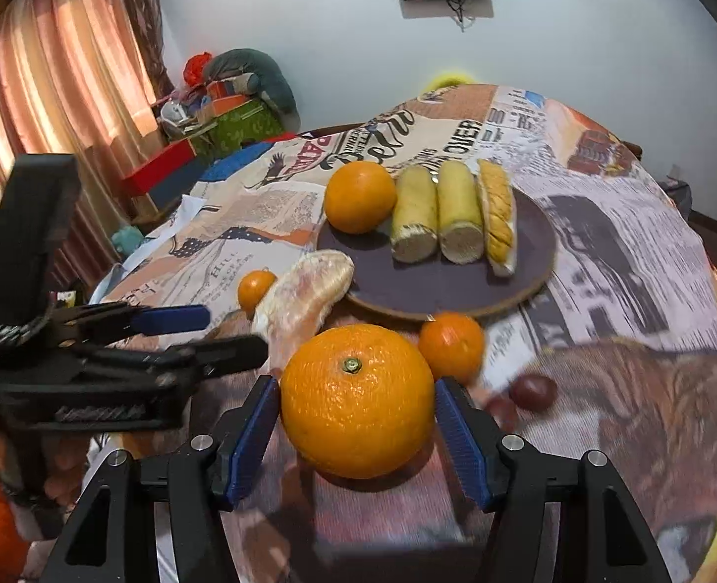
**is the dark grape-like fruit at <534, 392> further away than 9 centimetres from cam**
Yes.

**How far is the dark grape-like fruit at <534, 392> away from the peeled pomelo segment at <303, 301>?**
About 14.4 centimetres.

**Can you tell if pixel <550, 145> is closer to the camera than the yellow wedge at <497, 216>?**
No.

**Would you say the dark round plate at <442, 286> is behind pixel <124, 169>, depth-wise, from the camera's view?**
No.

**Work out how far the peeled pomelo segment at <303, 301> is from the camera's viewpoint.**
About 18.9 centimetres.

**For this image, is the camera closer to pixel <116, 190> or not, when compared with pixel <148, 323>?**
No.

